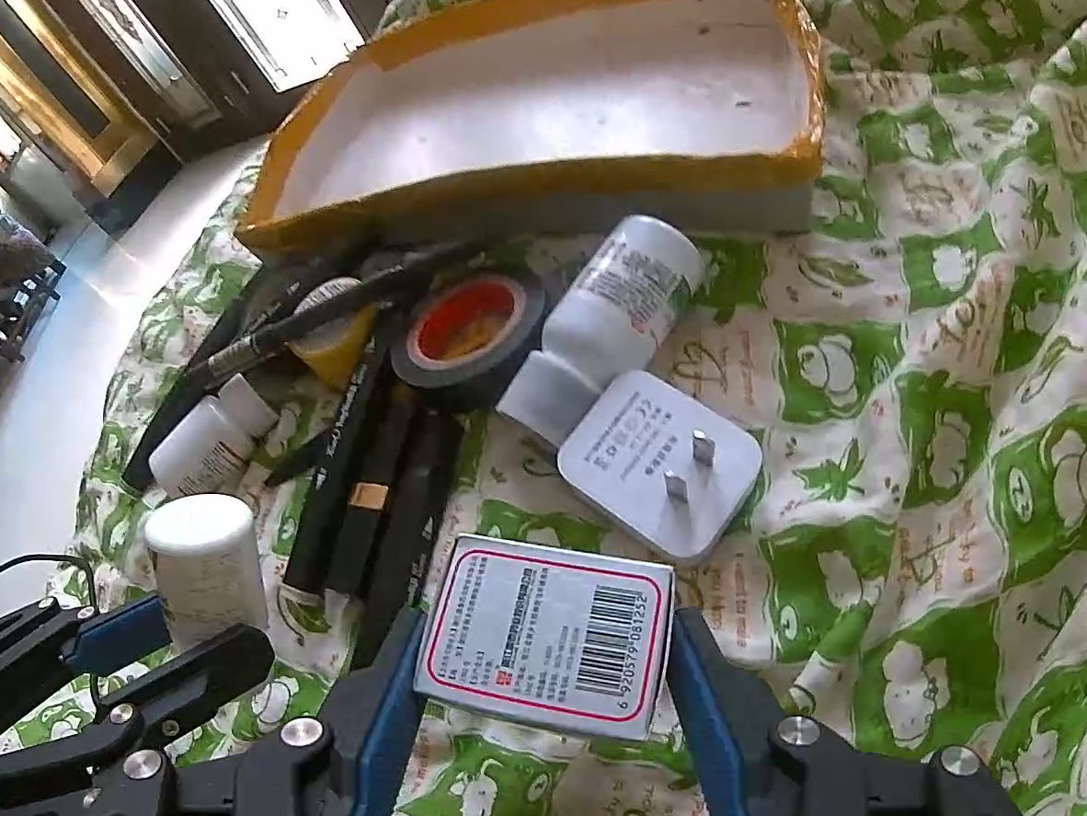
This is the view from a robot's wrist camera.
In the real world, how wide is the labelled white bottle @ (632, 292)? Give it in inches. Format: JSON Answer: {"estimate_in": 1.3}
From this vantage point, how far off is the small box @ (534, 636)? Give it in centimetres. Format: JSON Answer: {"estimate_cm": 10.1}
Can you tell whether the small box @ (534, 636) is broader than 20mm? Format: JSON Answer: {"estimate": true}
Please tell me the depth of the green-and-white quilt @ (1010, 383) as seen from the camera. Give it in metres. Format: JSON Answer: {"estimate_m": 0.126}
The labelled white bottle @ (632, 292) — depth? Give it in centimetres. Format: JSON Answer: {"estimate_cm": 16.0}
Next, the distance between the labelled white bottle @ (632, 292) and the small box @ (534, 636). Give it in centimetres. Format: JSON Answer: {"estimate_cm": 10.6}
